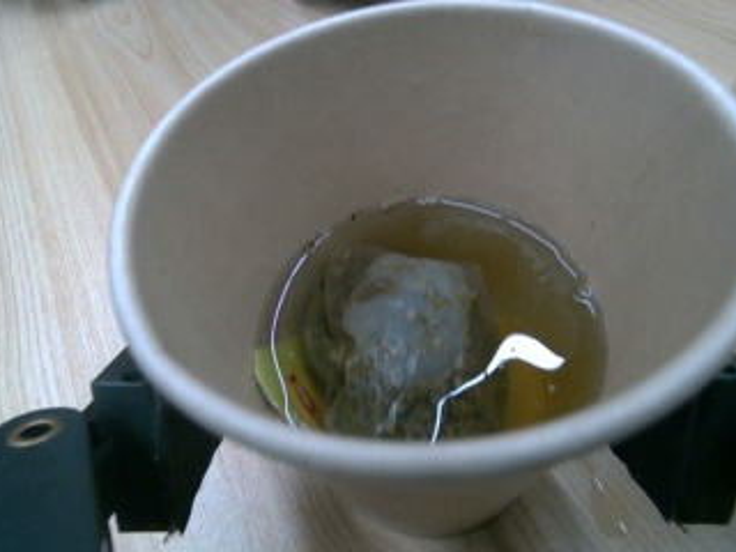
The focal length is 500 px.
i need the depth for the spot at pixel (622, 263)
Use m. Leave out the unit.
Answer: 0.067
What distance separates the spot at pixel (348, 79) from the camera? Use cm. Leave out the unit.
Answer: 8.5
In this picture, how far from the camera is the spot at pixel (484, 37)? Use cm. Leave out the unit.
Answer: 8.1
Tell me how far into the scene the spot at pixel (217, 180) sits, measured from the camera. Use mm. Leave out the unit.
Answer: 77
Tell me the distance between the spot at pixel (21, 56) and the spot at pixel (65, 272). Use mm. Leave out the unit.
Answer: 178
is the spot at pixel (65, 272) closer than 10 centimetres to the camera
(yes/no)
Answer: No.
